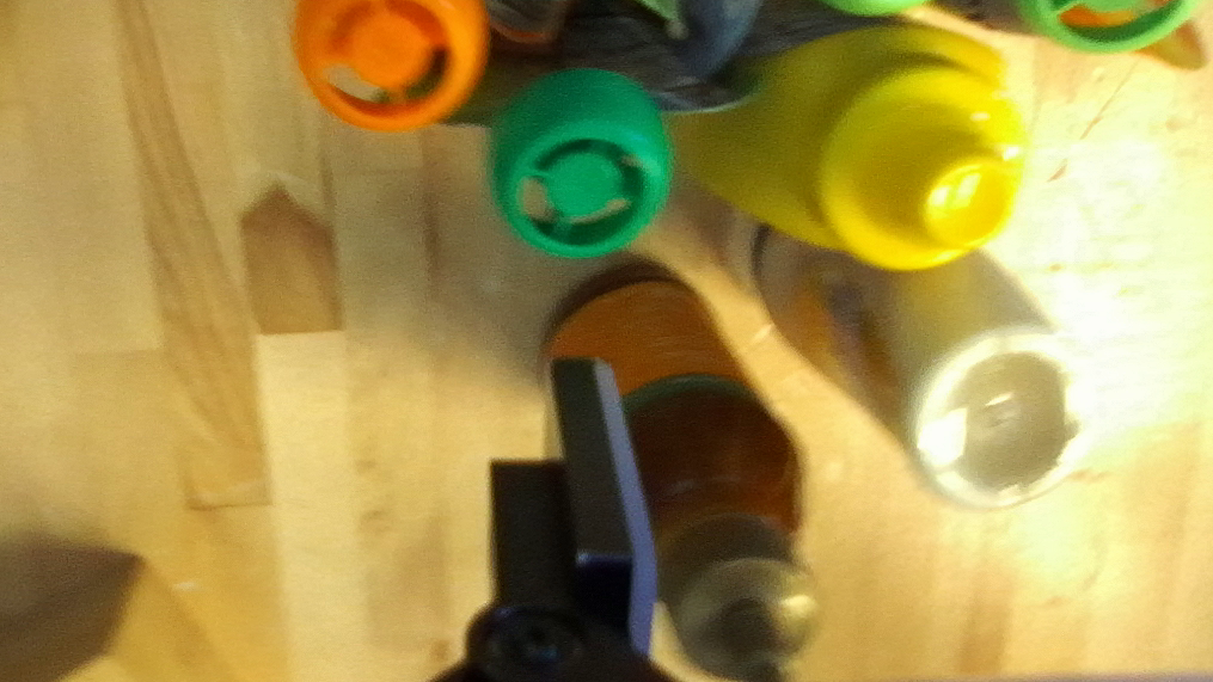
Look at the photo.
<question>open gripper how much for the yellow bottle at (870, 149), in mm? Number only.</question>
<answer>59</answer>
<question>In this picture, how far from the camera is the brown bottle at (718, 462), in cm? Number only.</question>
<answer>28.3</answer>
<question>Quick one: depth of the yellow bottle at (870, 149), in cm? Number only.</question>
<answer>23.7</answer>
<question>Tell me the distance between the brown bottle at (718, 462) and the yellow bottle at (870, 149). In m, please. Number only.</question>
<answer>0.082</answer>
